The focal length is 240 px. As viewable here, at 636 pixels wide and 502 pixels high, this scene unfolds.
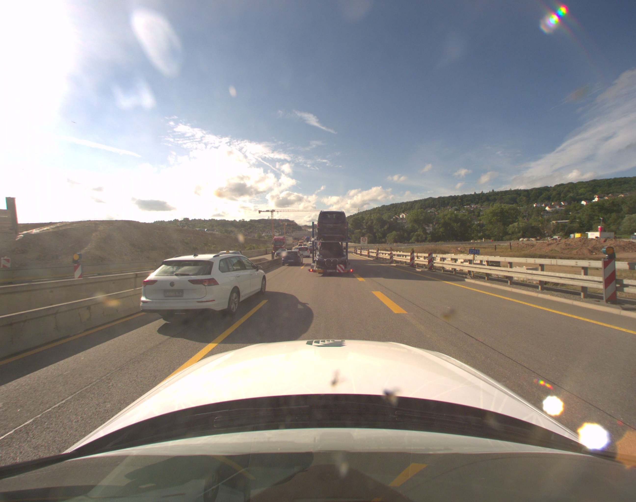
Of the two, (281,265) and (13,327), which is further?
(281,265)

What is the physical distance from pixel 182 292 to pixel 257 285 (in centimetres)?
313

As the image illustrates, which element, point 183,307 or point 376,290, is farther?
point 376,290

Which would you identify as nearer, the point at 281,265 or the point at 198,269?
the point at 198,269

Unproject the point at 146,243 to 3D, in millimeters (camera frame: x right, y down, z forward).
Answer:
(-20183, -660, 27280)

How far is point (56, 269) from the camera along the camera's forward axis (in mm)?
13678

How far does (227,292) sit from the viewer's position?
5.16 meters

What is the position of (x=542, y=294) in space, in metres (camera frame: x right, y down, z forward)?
(6.79, 1.37, 7.34)

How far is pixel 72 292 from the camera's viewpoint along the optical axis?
6.39 m

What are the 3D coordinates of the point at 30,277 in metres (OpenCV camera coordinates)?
(-15.42, 1.43, 12.55)

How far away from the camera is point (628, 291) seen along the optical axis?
18.7ft

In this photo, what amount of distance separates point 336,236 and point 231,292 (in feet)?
29.7

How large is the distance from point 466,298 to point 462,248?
266ft

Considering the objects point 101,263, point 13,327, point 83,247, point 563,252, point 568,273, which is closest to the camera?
point 13,327

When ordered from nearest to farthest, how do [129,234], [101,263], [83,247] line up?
[101,263] < [83,247] < [129,234]

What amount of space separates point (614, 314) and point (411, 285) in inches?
214

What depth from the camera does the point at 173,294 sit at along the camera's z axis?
4.45 m

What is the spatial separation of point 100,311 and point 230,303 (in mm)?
2601

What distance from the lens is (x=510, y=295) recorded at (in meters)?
7.68

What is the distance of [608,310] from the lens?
18.6 feet

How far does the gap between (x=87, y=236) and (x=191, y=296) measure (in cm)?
2639

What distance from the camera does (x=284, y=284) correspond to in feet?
35.3

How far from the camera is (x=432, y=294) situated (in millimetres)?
8079
